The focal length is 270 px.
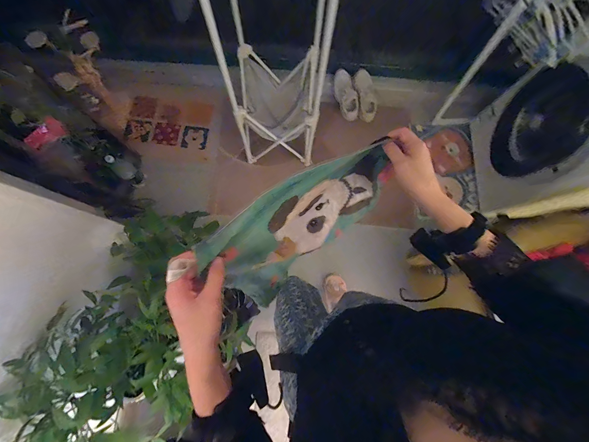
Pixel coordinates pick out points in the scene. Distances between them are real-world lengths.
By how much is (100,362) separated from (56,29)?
5.342 ft

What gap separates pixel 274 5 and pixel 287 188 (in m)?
1.674

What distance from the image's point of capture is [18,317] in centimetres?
59.2

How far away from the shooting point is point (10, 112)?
848 mm

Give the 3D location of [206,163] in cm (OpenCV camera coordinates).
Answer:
(-53.9, -35.1, 165.7)

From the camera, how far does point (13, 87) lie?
852mm

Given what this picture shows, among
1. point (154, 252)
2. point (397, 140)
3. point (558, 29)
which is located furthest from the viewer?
point (558, 29)

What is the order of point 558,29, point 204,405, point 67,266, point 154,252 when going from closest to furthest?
point 204,405 < point 67,266 < point 154,252 < point 558,29

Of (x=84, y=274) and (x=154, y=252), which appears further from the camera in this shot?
(x=154, y=252)

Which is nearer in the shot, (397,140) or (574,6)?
(397,140)

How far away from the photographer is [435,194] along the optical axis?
0.387 metres

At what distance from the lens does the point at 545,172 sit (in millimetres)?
1278

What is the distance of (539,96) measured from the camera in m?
1.109

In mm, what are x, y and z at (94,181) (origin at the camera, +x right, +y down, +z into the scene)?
(-953, -189, 1287)

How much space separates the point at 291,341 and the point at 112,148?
4.235 ft

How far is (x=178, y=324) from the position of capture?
0.311 metres

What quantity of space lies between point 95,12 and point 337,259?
1771 millimetres

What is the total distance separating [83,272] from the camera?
744 mm

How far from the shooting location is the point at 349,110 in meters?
1.647

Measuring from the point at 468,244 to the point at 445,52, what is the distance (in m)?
1.429

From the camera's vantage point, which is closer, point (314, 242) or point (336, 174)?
point (336, 174)

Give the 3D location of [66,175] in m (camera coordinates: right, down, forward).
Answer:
(-1.005, -0.201, 1.190)

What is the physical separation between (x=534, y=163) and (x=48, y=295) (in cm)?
191.5
